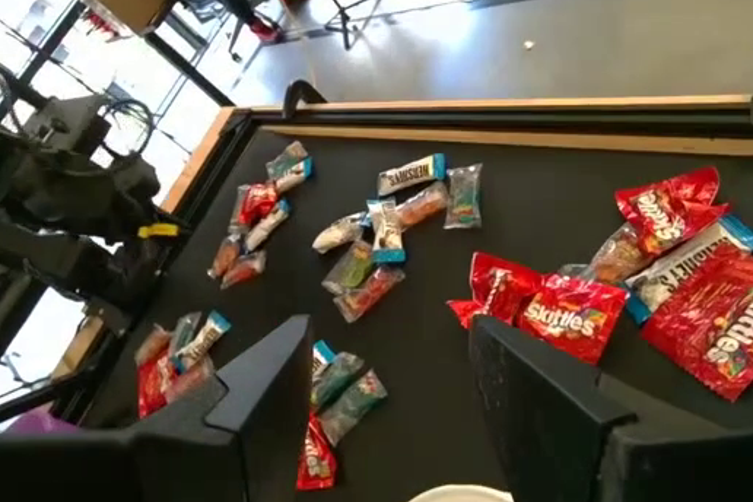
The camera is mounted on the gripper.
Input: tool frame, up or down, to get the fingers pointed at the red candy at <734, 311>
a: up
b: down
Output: b
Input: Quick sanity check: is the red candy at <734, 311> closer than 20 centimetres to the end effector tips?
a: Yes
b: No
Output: b
